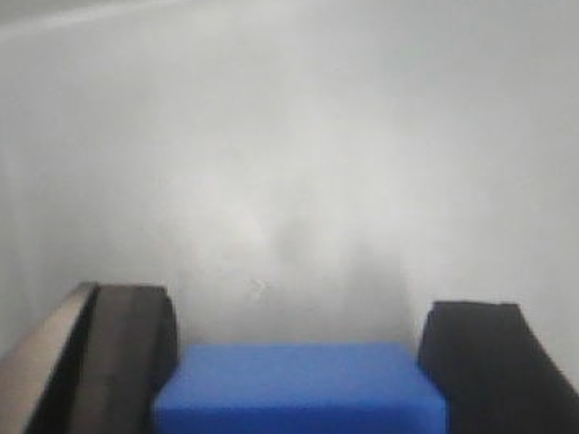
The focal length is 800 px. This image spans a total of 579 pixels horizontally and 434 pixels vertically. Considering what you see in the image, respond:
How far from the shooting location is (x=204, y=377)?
4.11 inches

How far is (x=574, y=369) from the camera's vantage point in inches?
7.75

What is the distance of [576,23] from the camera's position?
0.202m

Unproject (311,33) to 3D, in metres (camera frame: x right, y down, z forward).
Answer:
(0.006, -0.048, 0.208)

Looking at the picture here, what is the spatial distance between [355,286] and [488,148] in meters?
0.048

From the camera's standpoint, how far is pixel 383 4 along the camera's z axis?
204 millimetres

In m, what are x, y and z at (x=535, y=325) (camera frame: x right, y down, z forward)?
(0.059, 0.026, 0.196)

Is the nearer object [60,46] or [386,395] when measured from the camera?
[386,395]

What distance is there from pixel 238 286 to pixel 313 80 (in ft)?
0.187

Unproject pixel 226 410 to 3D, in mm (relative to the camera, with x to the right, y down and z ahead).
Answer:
(-7, 22, 93)

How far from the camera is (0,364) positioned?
94mm

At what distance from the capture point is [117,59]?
211mm

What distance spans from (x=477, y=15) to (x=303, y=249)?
7.3 cm

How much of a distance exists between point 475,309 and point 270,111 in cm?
11.4

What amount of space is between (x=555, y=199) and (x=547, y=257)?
0.014m

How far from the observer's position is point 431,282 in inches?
7.91

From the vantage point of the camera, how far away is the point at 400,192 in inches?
8.04

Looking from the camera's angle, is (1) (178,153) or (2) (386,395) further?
(1) (178,153)

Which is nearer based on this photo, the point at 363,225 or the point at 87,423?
the point at 87,423

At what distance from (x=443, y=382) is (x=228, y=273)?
118mm

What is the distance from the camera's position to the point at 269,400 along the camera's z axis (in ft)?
0.307
